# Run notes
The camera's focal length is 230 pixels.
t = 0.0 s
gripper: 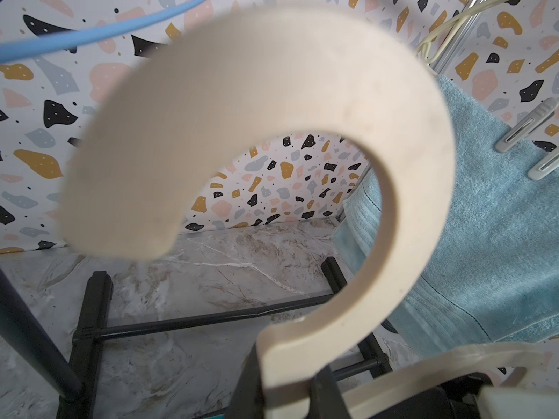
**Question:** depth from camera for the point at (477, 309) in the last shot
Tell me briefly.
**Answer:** Its depth is about 12 in.

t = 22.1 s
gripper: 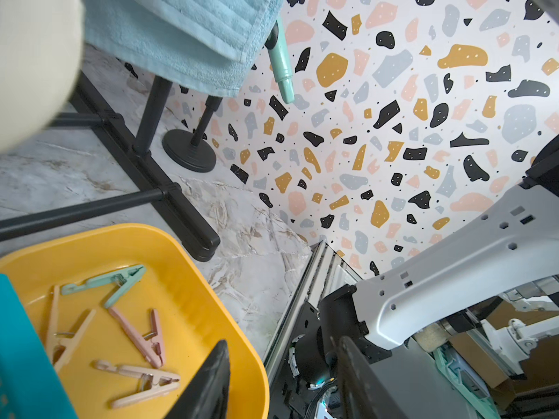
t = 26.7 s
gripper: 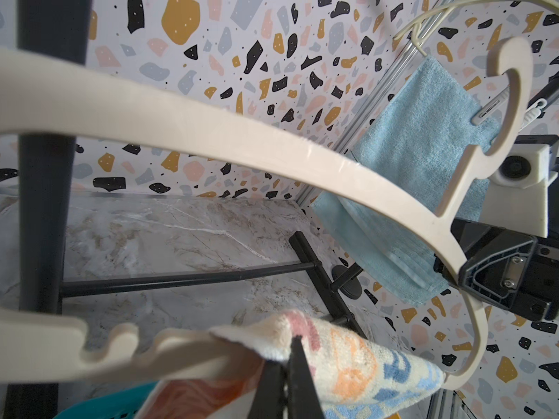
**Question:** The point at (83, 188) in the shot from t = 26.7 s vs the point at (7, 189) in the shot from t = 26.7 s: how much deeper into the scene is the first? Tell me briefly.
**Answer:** 3 in.

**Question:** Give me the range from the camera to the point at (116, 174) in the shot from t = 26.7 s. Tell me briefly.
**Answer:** About 19 in.

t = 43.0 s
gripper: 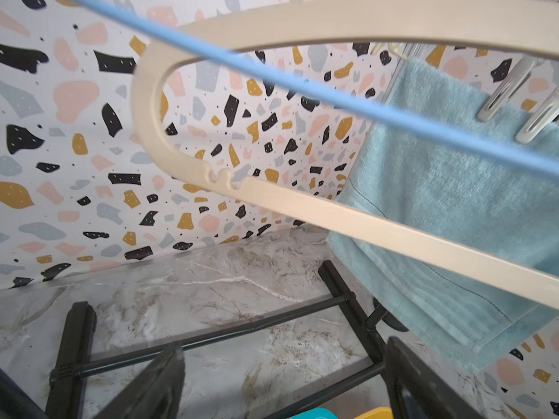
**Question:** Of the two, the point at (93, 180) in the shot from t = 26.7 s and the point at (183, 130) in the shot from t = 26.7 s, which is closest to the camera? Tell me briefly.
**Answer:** The point at (183, 130) in the shot from t = 26.7 s.

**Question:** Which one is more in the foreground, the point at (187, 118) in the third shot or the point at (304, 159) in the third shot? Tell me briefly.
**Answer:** The point at (187, 118) in the third shot is nearer.

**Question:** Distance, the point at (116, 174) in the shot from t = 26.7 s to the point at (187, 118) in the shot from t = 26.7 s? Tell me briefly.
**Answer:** ~21 in

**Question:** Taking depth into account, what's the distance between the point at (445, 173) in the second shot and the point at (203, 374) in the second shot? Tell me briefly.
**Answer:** Close to 23 in.

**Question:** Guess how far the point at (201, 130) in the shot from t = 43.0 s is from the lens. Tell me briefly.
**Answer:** Somewhere near 19 in.

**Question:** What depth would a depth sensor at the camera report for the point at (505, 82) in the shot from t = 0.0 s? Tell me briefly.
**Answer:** Maybe 21 in.

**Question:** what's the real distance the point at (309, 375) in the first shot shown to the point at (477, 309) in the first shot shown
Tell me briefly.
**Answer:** Roughly 13 in in a straight line.

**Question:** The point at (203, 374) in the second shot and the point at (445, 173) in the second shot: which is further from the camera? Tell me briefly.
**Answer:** The point at (445, 173) in the second shot is deeper.

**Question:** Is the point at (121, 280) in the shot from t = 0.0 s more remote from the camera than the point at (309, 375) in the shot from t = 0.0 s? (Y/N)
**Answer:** Y

